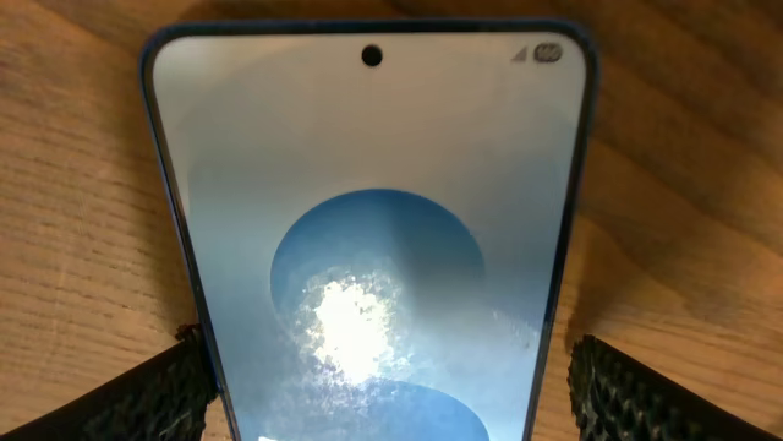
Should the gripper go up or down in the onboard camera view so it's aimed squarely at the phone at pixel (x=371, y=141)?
up

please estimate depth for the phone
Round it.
7 cm

